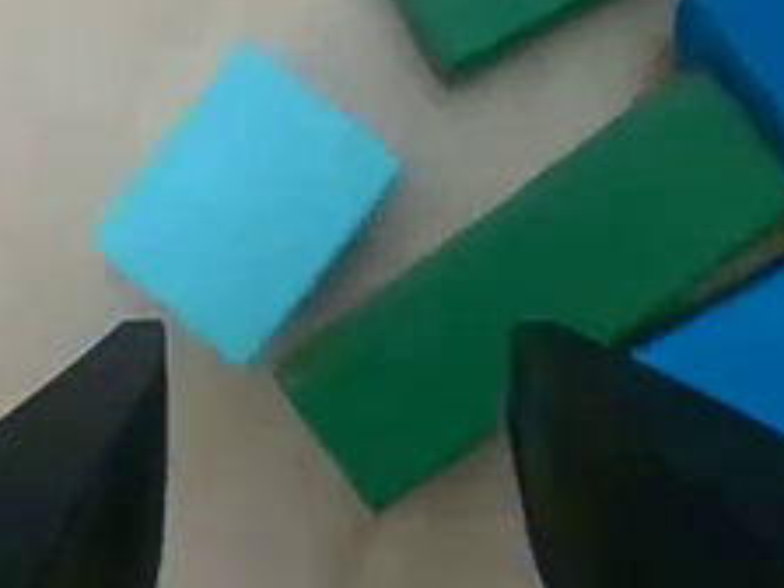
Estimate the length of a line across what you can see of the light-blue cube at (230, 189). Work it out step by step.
True size ≈ 3.0 cm
Endpoints: (164, 137), (331, 270)
Apparent size = sqrt((331 - 164)^2 + (270 - 137)^2) = 213 px
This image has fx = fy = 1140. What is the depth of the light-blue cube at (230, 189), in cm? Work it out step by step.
Depth = focal length * true size / apparent size = 1140 * 3.0 / 213 = 16.1 cm
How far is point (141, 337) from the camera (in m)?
0.101
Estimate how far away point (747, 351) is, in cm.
15.3
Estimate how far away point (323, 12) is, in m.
0.175
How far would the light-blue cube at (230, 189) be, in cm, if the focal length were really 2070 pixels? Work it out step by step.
Depth = focal length * true size / apparent size = 2070 * 3.0 / 213 = 29.2 cm
